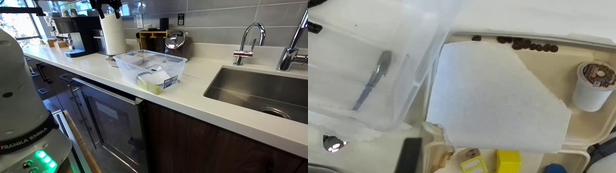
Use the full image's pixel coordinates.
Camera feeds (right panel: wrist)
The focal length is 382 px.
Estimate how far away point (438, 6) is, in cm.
41.0
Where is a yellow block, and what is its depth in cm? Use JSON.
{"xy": [506, 170], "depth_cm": 52.4}
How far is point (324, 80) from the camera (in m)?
0.46
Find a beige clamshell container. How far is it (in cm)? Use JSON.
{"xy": [553, 68], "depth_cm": 46.4}
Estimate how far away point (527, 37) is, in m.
0.43
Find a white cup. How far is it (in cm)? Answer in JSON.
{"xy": [593, 89], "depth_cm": 43.7}
